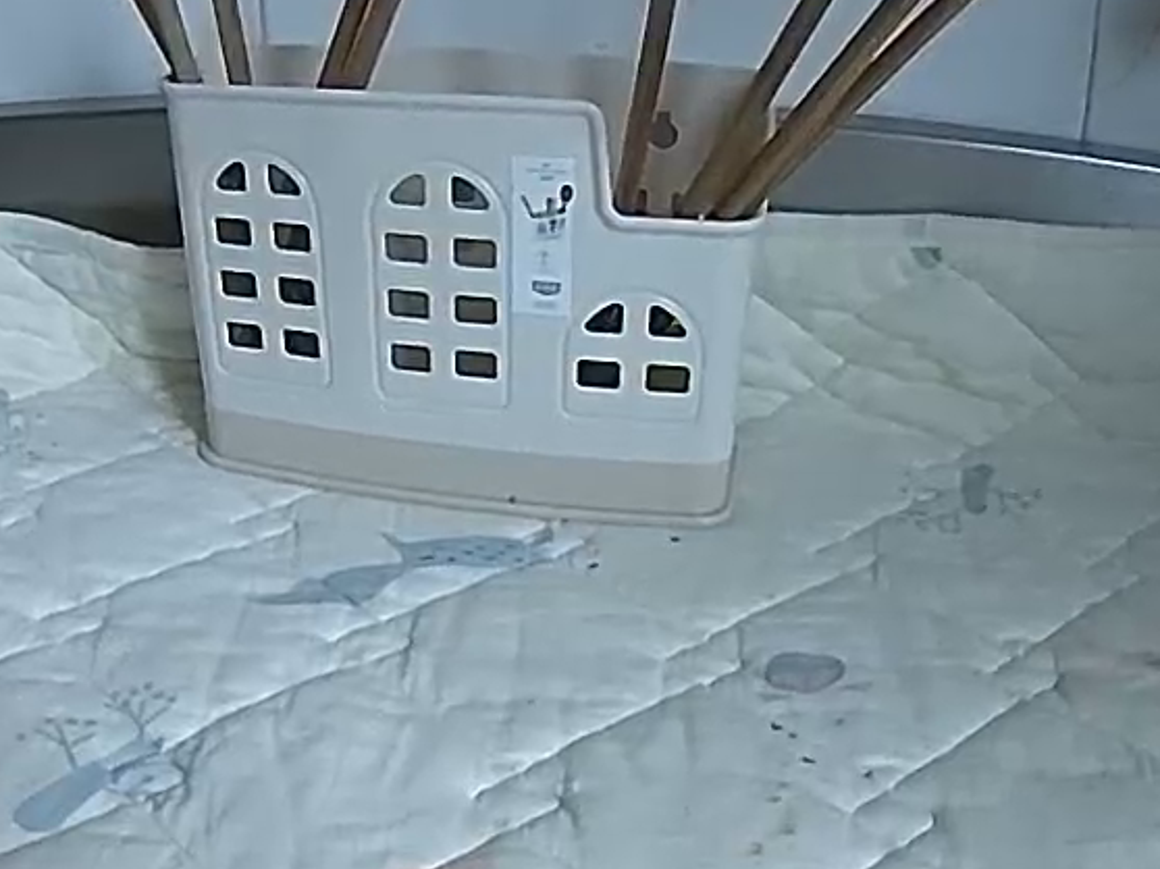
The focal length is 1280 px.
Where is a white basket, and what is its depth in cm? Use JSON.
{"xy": [427, 300], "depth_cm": 40.2}
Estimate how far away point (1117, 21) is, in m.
0.414
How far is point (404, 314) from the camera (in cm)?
40.8
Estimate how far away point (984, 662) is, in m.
0.357
